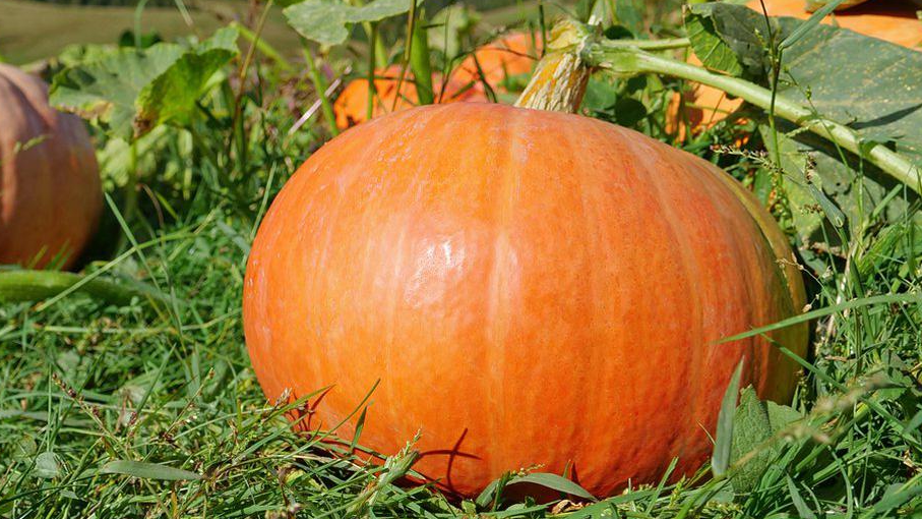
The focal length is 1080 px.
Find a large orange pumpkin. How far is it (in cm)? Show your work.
Position in the image: (515, 295)
Opposite edges: (247, 274), (802, 326)
Size in the image = sqrt((802 - 247)**2 + (326 - 274)**2) = 557 px
Actual size ~ 30.9 cm
Depth = focal length * actual size / size in the image = 1080 * 30.9 / 557 = 59.9 cm
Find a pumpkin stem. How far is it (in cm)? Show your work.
Position in the image: (560, 70)
Opposite edges: (546, 107), (578, 23)
Size in the image = sqrt((578 - 546)**2 + (107 - 23)**2) = 90 px
Actual size ~ 6.1 cm
Depth = focal length * actual size / size in the image = 1080 * 6.1 / 90 = 73.2 cm
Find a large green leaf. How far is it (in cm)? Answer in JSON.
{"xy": [845, 98], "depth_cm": 72.7}
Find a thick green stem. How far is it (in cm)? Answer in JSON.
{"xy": [632, 59], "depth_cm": 73.3}
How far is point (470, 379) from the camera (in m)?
0.582
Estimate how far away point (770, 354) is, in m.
0.610
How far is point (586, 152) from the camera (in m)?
0.631
